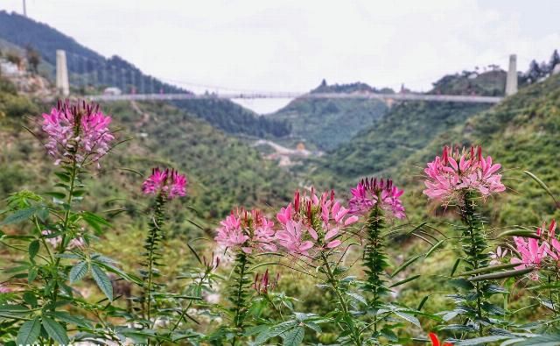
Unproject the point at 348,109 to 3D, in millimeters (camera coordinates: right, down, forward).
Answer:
(11066, -10150, 70625)

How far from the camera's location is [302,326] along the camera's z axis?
2.62 ft

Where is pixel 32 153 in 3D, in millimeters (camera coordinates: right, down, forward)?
(-6670, -519, 11828)

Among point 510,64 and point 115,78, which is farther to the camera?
point 115,78

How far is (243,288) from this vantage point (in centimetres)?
124

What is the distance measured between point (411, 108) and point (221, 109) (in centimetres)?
2475

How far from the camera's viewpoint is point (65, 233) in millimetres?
1056

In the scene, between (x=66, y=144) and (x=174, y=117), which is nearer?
(x=66, y=144)

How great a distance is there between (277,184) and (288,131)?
4146cm

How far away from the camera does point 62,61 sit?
24.0m

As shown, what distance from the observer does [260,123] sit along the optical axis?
62.3 m

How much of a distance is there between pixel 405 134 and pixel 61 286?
36849mm

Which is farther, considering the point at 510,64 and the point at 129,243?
the point at 510,64

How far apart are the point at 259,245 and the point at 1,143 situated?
1286 centimetres

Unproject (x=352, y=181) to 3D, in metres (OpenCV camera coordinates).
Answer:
(4.13, 0.50, 25.11)

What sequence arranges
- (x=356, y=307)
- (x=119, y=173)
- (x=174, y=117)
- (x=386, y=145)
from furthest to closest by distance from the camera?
(x=386, y=145) > (x=174, y=117) > (x=119, y=173) > (x=356, y=307)

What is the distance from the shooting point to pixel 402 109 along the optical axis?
42.3 meters

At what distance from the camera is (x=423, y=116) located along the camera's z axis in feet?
125

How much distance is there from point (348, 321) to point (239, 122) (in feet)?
189

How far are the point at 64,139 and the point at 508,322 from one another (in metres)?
1.10

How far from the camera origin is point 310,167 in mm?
37062

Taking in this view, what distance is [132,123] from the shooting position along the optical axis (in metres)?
24.2

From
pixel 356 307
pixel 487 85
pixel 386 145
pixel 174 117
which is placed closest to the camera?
pixel 356 307
